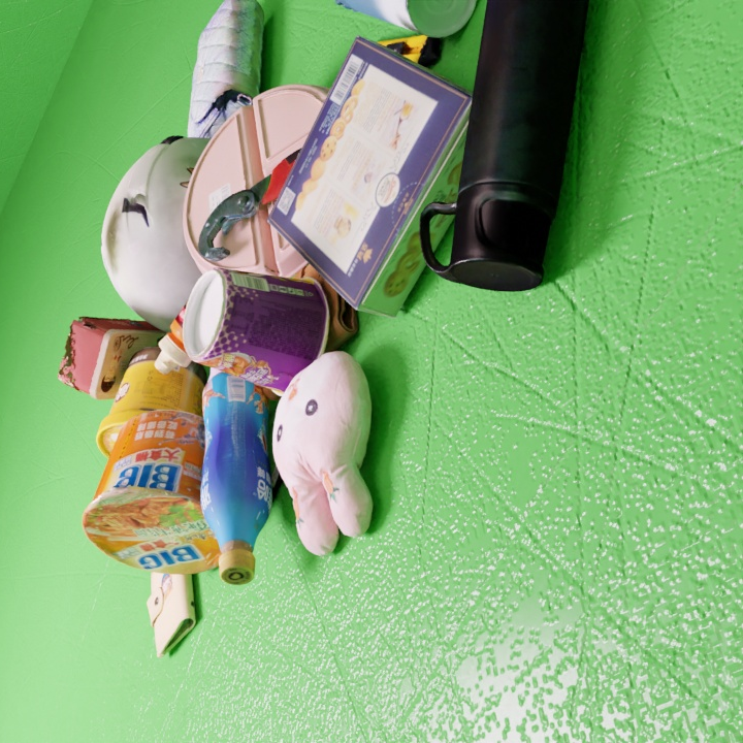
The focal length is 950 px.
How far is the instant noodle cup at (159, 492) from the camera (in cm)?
94.2
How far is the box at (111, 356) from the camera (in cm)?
116.0
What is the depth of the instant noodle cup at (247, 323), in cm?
83.8
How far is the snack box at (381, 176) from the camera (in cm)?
78.1
